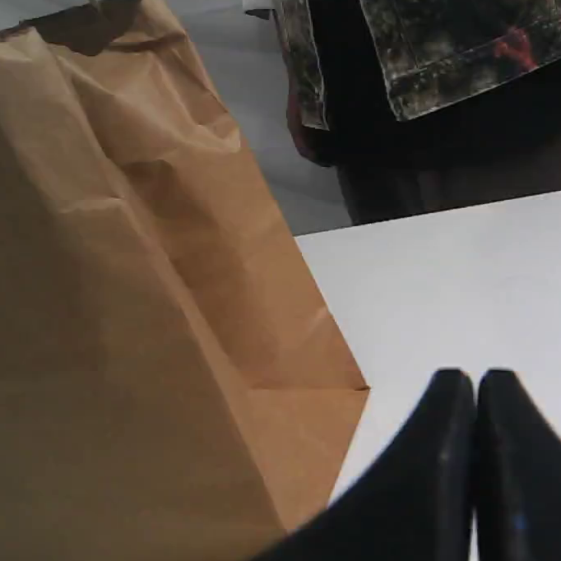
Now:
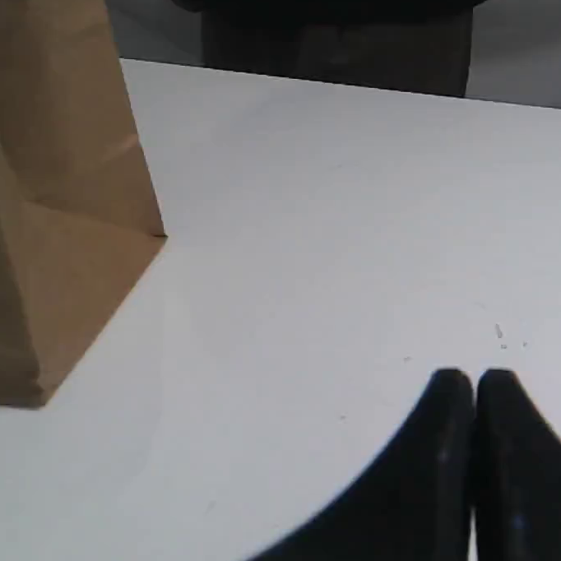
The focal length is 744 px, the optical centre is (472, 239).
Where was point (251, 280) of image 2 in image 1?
hidden
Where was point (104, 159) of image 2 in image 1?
[303, 334]
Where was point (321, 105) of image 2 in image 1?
[473, 227]
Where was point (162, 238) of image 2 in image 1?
[366, 390]
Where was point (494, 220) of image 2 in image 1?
out of view
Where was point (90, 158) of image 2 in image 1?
[291, 337]
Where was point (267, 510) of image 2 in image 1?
out of view
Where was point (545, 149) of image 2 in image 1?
out of view
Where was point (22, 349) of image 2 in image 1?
[271, 521]
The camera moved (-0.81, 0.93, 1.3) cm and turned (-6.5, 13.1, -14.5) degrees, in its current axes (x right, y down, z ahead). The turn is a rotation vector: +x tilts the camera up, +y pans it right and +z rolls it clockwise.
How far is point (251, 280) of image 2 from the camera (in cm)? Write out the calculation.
Match in image 1: hidden, so can't triangulate
Estimated depth ~ 40.5 cm
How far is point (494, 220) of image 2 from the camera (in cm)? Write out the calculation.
Match in image 1: out of view, so can't triangulate
Estimated depth ~ 47.3 cm
